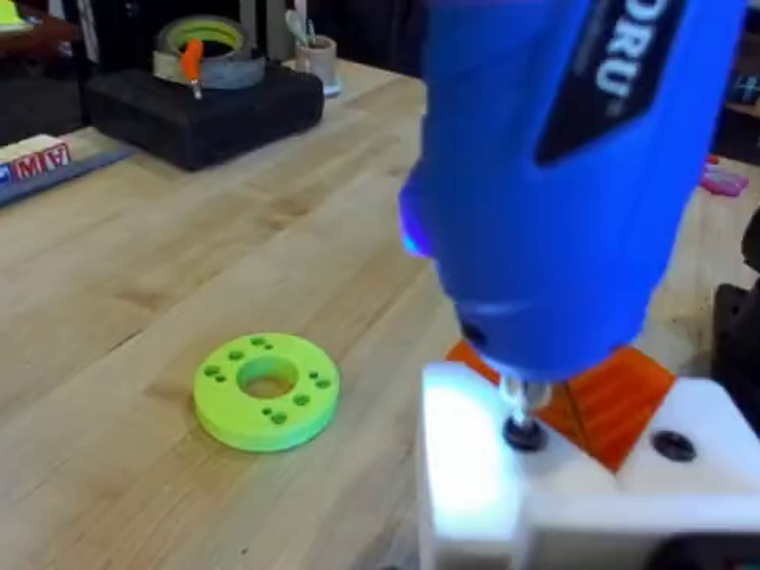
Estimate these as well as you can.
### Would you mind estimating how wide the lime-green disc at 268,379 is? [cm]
About 9cm

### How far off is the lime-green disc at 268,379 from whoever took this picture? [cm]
About 38cm

